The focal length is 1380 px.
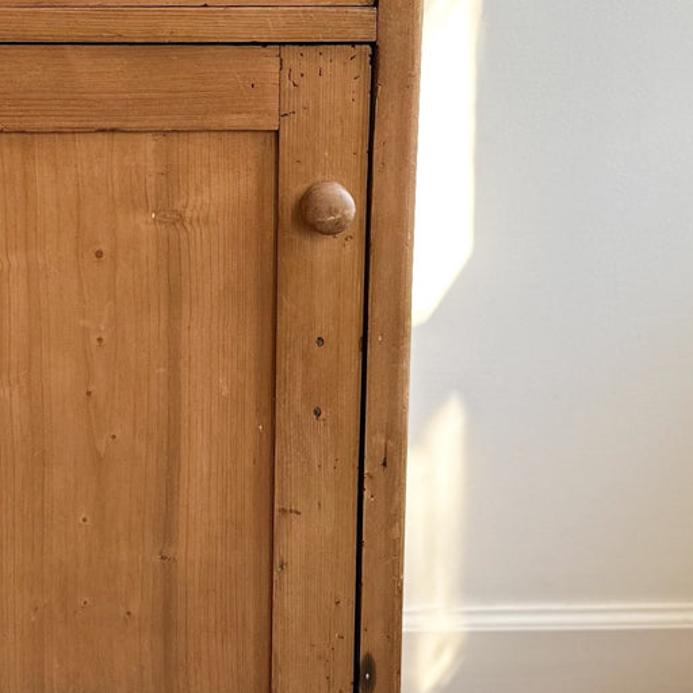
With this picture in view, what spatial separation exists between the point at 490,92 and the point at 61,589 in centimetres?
84

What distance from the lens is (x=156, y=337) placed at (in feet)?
3.99

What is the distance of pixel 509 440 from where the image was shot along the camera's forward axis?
5.95 feet

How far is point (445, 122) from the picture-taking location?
1.72 metres

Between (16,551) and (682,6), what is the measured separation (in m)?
1.06

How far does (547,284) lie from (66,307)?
768mm

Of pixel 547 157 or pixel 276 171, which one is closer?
pixel 276 171

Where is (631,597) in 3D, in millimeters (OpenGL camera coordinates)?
(380, -337, -1875)

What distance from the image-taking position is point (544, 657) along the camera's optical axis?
1.85m

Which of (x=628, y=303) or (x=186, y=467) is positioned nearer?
(x=186, y=467)

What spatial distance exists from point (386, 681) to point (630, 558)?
2.18ft

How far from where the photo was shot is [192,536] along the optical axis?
126cm

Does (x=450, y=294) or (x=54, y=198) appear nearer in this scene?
(x=54, y=198)

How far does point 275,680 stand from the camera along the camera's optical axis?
1278mm

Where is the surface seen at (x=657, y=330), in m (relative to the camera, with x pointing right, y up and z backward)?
(0.40, 0.02, -1.81)

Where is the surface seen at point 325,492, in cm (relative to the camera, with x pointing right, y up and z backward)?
(-2, -13, -126)

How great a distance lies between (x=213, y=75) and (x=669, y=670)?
1.11 meters

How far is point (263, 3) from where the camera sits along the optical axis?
3.83 feet

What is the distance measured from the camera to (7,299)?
3.92 feet

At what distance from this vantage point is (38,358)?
1208 millimetres

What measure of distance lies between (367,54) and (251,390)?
31cm
